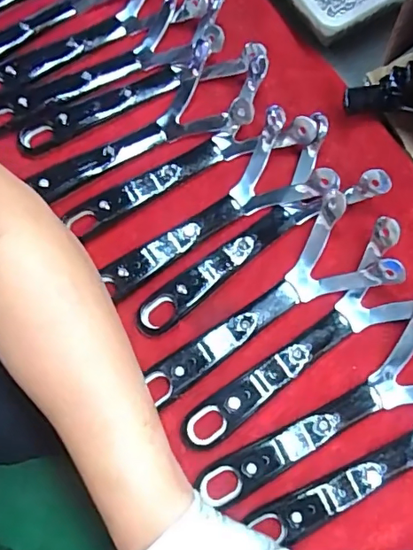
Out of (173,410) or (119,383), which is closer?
(119,383)

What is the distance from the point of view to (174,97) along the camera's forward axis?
1.469ft

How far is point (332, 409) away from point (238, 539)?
4.40 inches

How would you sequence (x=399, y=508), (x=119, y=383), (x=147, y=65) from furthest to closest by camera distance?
(x=147, y=65) → (x=399, y=508) → (x=119, y=383)

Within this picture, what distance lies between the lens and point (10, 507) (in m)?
0.948

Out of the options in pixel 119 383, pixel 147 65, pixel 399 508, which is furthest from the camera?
pixel 147 65

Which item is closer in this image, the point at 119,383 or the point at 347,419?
the point at 119,383

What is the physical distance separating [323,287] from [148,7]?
0.313 metres

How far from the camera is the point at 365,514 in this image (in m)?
0.359

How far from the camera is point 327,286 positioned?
39.5 centimetres

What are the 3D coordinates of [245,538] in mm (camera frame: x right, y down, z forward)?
(26, 164, 326)

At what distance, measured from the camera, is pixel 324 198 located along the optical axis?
0.396 m

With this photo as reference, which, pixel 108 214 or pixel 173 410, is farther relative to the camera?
pixel 108 214

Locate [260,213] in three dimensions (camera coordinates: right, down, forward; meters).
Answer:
(0.046, -0.053, 0.416)

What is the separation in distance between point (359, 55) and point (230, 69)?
0.404 feet

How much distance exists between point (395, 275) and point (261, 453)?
0.164 meters

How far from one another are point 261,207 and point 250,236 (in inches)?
1.20

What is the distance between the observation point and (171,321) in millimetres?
396

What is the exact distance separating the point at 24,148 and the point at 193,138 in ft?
0.475

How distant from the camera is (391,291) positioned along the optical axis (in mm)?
392

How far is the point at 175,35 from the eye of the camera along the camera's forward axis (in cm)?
45.7

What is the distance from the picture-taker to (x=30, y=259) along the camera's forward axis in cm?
29.5

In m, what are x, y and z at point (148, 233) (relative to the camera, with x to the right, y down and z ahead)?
(-0.046, -0.035, 0.412)
